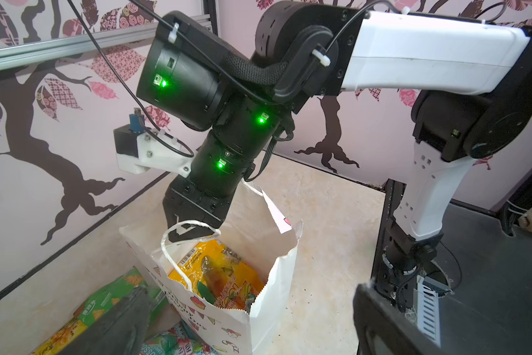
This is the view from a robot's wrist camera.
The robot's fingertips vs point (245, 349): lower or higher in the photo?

higher

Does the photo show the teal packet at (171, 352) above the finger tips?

no

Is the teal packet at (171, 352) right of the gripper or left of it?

left

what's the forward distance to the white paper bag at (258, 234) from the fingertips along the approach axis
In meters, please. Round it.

0.25 m

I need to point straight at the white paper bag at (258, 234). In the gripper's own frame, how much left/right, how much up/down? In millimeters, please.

24 mm right, then 174 mm down

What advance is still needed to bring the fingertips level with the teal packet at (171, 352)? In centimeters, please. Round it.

13 cm

